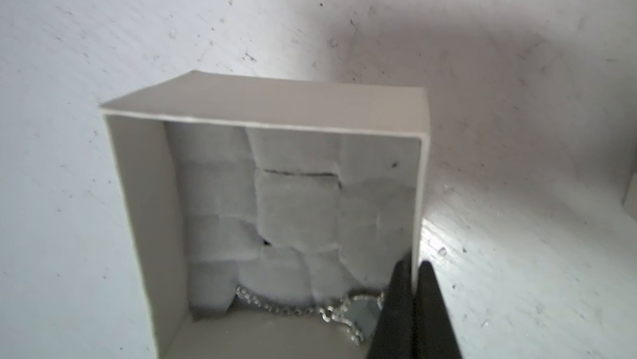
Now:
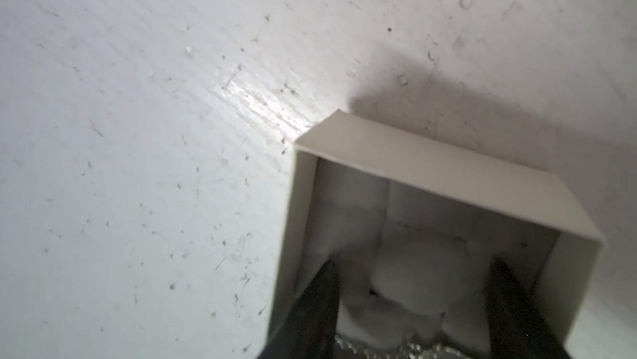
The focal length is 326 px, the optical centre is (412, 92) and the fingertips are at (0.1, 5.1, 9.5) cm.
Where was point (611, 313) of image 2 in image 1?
[510, 219]
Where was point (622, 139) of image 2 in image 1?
[499, 75]
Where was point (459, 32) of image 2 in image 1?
[371, 2]
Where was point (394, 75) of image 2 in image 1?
[327, 39]
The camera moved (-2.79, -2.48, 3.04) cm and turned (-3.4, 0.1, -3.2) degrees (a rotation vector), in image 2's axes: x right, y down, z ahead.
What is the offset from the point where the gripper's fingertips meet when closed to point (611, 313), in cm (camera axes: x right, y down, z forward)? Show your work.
In image 1: (510, 219)
Lens distortion: small
Without the rotation = (510, 219) rotated by (3.4, -0.1, 3.2) degrees = (501, 202)
Parallax in y = 202 - 313 = -111 px
Pixels from centre = 202 - 92 = 110 px
Depth = (focal length * move down - pixels from centre * move ahead) / parallax = (326 * (-2.48) - 110 * 3.04) / (-111) = (-808.48 - 334.4) / (-111) = -1142.88 / (-111) = 10.3 cm
Right of the camera ≈ 6.3 cm
Down from the camera ≈ 6.5 cm
Offset = (right, down, depth) - fingertips = (6.3, 6.5, 10.3) - (0.1, 5.1, 9.5) = (6.2, 1.4, 0.8) cm
Between the fingers? no
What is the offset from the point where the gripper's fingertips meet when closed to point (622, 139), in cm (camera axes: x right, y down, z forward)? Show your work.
In image 1: (499, 75)
Lens distortion: small
Without the rotation = (499, 75) rotated by (3.4, -0.1, 3.2) degrees = (500, 60)
Parallax in x = 500 - 622 = -122 px
Pixels from centre = 500 - 412 = 88 px
Depth = (focal length * move right - pixels from centre * move ahead) / parallax = (326 * (-2.79) - 88 * 3.04) / (-122) = (-909.54 - 267.52) / (-122) = -1177.06 / (-122) = 9.6 cm
Right of the camera = (x - centre x) * depth / focal length = (622 - 412) * 9.6 / 326 = 6.2 cm
Down from the camera = (y - centre y) * depth / focal length = (139 - 92) * 9.6 / 326 = 1.4 cm
Offset = (right, down, depth) - fingertips = (6.2, 1.4, 9.6) - (0.1, 5.1, 9.5) = (6.1, -3.7, 0.1) cm
Between the fingers? no
